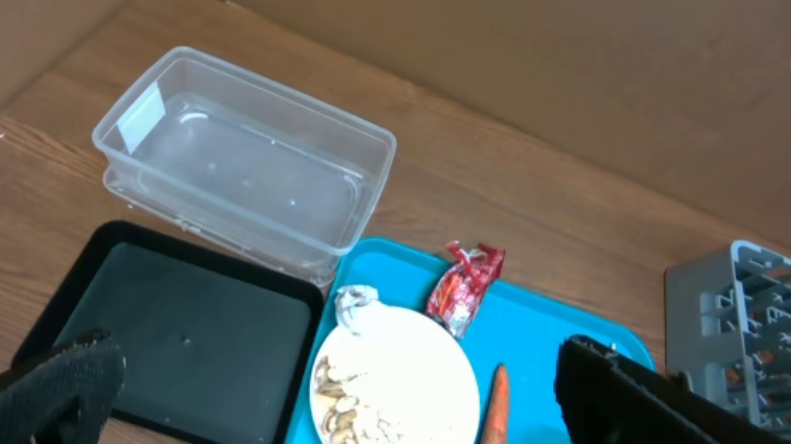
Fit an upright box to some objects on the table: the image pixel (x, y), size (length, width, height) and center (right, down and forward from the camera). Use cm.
- clear plastic container: [283, 178], [31.9, 19.3, 9.6], [-17.9, -7.2, 55.9] cm

